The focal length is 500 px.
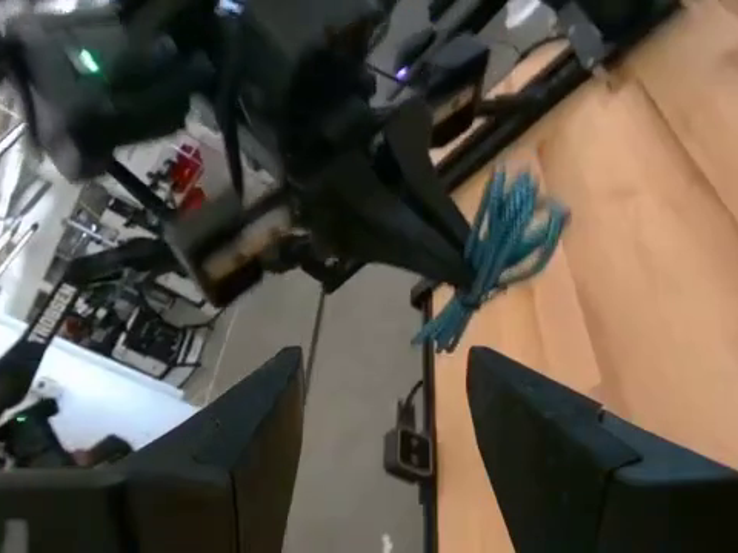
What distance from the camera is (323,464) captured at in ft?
7.419

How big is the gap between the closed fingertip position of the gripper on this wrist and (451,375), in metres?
0.485

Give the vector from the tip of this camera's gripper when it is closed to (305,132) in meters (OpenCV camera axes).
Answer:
(-0.033, -0.081, 0.104)

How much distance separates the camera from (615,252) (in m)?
0.482

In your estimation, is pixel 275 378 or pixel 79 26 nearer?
pixel 275 378

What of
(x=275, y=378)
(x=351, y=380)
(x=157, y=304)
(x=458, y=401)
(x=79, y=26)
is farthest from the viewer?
(x=157, y=304)

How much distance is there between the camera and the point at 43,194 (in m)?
4.734

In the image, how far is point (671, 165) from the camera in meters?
0.481

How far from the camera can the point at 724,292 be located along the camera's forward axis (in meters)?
0.383

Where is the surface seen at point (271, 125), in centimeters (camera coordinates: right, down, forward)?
(-4.2, -6.5, 21.1)

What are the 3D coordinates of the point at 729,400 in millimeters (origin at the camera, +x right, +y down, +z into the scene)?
(243, 83, 344)

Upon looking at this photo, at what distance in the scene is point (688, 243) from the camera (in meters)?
0.426

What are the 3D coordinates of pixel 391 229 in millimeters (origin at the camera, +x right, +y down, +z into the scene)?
(9, -19, 208)

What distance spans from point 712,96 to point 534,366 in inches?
12.02

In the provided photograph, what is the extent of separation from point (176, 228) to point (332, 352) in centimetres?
257.6

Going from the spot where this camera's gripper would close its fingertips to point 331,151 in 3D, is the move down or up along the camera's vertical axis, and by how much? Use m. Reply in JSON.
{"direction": "up", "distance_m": 0.074}

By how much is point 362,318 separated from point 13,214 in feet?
13.162

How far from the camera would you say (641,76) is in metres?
0.575

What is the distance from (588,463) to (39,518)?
2.37 inches

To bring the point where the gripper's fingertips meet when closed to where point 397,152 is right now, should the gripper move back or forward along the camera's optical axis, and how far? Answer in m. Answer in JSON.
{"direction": "forward", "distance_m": 0.112}

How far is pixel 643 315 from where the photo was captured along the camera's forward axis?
42.6cm

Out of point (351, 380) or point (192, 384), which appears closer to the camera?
point (351, 380)

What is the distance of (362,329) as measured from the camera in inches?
102.39

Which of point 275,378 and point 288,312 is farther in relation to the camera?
point 288,312

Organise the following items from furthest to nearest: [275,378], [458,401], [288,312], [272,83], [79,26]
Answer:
[288,312]
[458,401]
[79,26]
[272,83]
[275,378]

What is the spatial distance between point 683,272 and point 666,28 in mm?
336

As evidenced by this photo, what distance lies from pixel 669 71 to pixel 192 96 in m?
0.524
